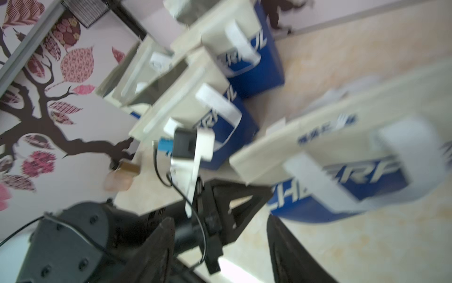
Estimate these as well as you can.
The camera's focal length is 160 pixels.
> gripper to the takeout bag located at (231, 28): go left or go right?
My answer: right.
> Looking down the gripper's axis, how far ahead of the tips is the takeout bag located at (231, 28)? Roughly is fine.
31 cm along the approach axis.
